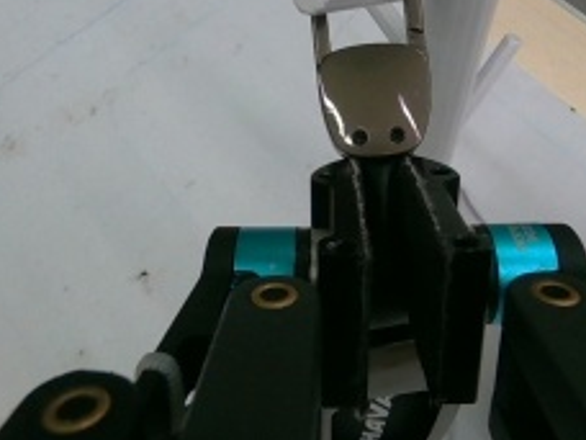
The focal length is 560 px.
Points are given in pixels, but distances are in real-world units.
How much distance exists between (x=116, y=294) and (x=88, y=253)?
3.1 centimetres

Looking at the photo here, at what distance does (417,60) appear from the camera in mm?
125

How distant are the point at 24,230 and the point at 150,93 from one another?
0.109 meters

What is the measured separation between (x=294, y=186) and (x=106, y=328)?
0.412 feet

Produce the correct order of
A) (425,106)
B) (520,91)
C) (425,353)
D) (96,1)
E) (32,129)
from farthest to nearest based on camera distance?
(96,1), (32,129), (520,91), (425,106), (425,353)

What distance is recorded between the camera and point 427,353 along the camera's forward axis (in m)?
0.088

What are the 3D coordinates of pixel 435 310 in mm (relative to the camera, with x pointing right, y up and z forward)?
(22, -14, 84)

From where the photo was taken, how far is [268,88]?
0.342 m

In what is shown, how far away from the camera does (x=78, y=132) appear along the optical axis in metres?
0.348

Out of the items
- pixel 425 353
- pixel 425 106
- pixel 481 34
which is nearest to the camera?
pixel 425 353

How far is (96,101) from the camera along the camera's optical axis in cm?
35.5

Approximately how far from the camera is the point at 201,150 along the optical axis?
333mm

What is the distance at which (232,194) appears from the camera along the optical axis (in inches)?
12.64

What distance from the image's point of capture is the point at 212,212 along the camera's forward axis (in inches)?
12.54

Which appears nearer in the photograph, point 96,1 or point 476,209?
point 476,209

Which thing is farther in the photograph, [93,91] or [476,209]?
[93,91]

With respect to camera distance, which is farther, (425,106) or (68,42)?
(68,42)

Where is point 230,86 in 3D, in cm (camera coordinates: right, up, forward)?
(-3.9, 8.4, 34.7)

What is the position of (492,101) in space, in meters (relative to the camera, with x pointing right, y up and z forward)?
(0.117, 0.070, 0.319)

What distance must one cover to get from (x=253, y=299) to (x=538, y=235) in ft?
0.154

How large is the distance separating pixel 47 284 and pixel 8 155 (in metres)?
0.090

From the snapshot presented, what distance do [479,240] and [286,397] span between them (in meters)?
0.040

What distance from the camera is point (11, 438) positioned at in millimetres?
55
